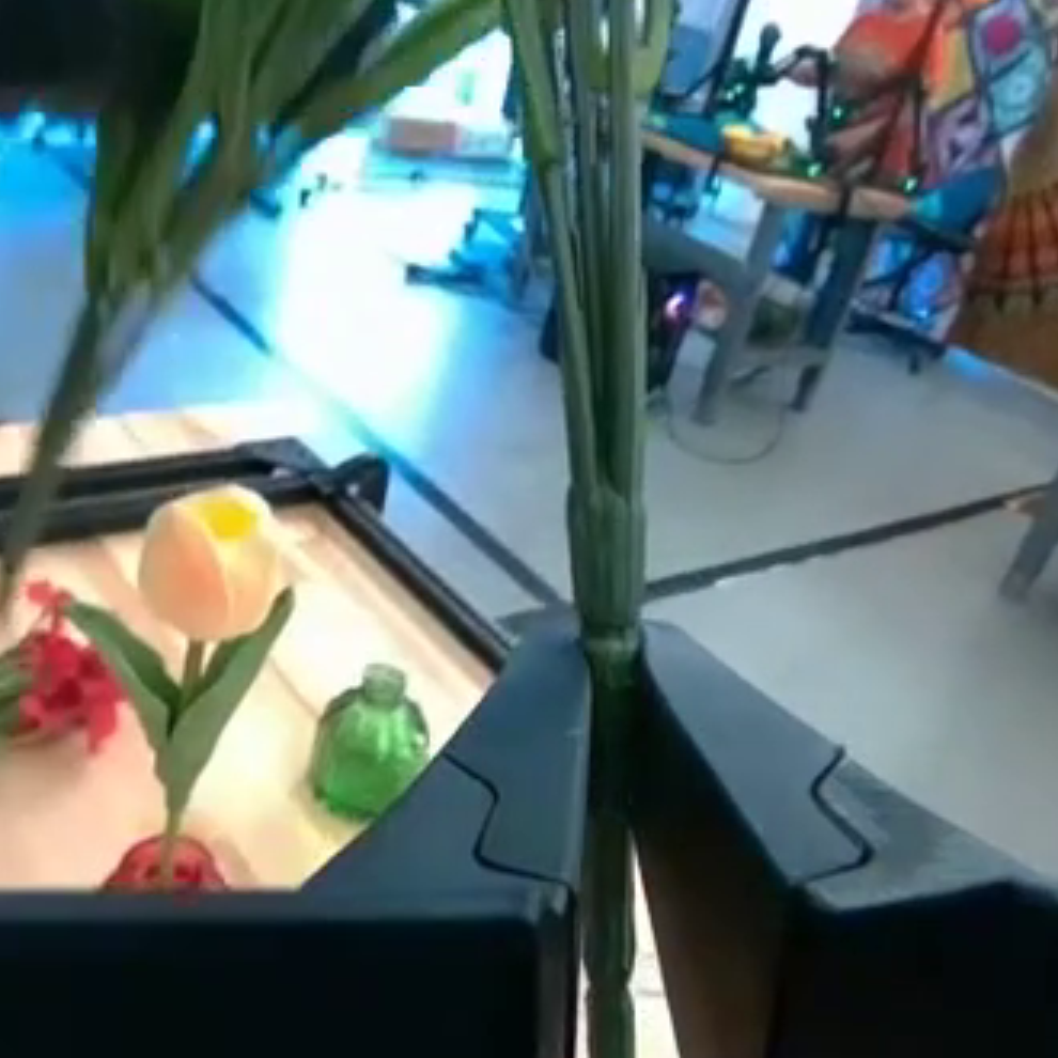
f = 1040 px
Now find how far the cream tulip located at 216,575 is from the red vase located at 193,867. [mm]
201 mm
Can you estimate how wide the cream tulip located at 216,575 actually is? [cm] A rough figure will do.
4 cm
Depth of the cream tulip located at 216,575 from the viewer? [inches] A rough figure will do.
9 in
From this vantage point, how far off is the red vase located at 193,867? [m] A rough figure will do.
0.38 m
